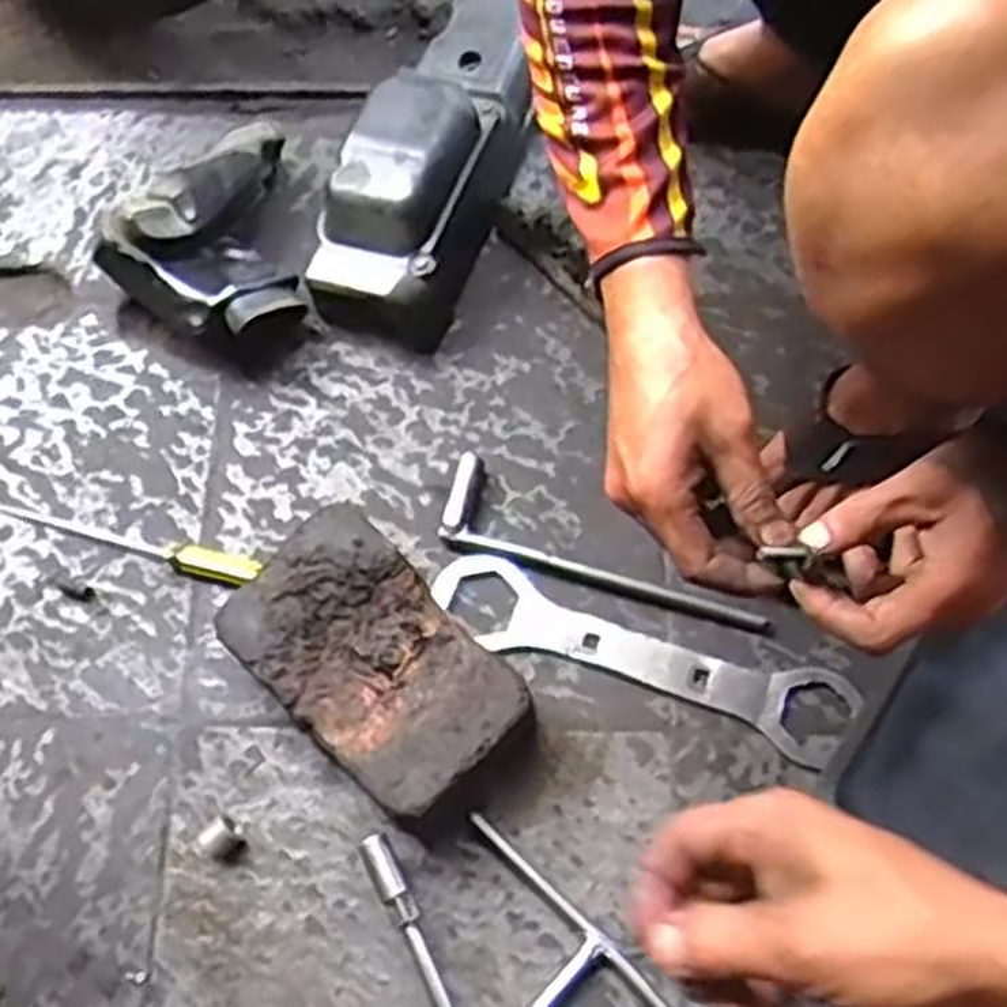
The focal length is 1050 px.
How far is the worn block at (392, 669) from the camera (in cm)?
62.4
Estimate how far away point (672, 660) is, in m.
0.641
